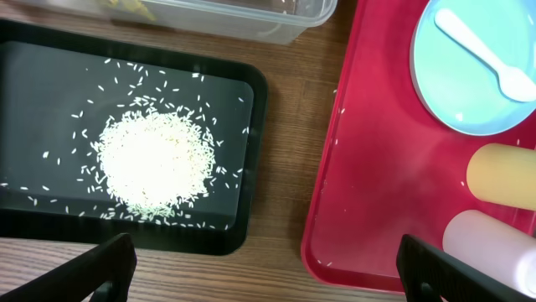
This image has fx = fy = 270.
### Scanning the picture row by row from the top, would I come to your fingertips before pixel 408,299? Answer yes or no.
yes

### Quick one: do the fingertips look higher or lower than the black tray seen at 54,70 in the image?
lower

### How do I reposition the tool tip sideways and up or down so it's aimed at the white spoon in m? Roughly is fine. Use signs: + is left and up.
(-0.30, 0.00)

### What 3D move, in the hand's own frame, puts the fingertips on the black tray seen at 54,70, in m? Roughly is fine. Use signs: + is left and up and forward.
(0.21, 0.03, 0.20)

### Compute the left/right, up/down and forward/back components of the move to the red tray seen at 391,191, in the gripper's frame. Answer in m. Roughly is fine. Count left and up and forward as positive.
(-0.15, -0.12, 0.20)

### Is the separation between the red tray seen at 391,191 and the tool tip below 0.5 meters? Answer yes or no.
yes

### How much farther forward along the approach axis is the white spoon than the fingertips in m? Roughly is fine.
0.26

